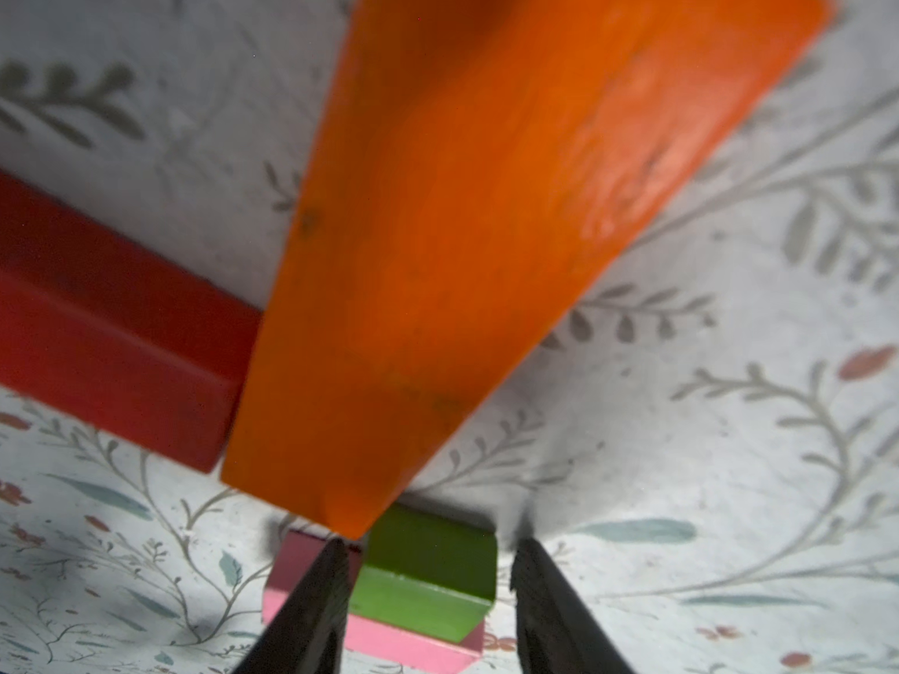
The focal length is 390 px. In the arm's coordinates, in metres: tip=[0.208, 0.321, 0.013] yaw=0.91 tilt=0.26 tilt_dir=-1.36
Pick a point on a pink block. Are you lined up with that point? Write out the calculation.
Pink block: at (392, 644)
Spot straight below the gripper: (441, 556)
Gap right in the image ≈ -0.012 m
Gap up in the image ≈ -0.032 m
Image right, in the arm's axes = (cos(yaw), sin(yaw)) = (cos(0.91), sin(0.91)) = (0.614, 0.790)
Image up, in the arm's axes = (-sin(yaw), cos(yaw)) = (-0.790, 0.614)
Move = gap right * image right + gap up * image up = -0.012 * (0.614, 0.790) + (-0.032) * (-0.790, 0.614) = (0.018, -0.029) m
Target = tip + move = (0.208, 0.321) + (0.018, -0.029) = (0.226, 0.292) m
Length of the move = sqrt(0.018^2 + (-0.029)^2) = 0.034 m
Lined up (within 0.02 m)? 0.034 >= 0.02, so no
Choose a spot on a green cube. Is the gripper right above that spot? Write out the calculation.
Green cube: at (426, 581)
Spot straight below the gripper: (441, 556)
Gap right in the image ≈ -0.002 m
Gap up in the image ≈ 0.006 m (measured in the arm's xy plane; from this camera angle, the point appears below the landing spot)
Image right, in the arm's axes = (cos(yaw), sin(yaw)) = (cos(0.91), sin(0.91)) = (0.614, 0.790)
Image up, in the arm's axes = (-sin(yaw), cos(yaw)) = (-0.790, 0.614)
Move = gap right * image right + gap up * image up = -0.002 * (0.614, 0.790) + 0.006 * (-0.790, 0.614) = (-0.006, 0.002) m
Target = tip + move = (0.208, 0.321) + (-0.006, 0.002) = (0.202, 0.323) m
Length of the move = sqrt((-0.006)^2 + 0.002^2) = 0.006 m
Lined up (within 0.02 m)? 0.006 < 0.02, so yes
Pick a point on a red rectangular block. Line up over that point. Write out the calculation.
Red rectangular block: at (36, 299)
Spot straight below the gripper: (441, 556)
Gap right in the image ≈ -0.053 m
Gap up in the image ≈ 0.069 m
Image right, in the arm's axes = (cos(yaw), sin(yaw)) = (cos(0.91), sin(0.91)) = (0.614, 0.790)
Image up, in the arm's axes = (-sin(yaw), cos(yaw)) = (-0.790, 0.614)
Move = gap right * image right + gap up * image up = -0.053 * (0.614, 0.790) + 0.069 * (-0.790, 0.614) = (-0.087, 0.000) m
Target = tip + move = (0.208, 0.321) + (-0.087, 0.000) = (0.121, 0.321) m
Length of the move = sqrt((-0.087)^2 + 0.000^2) = 0.087 m
Lined up already (within 0.02 m)? 0.087 >= 0.02, so no
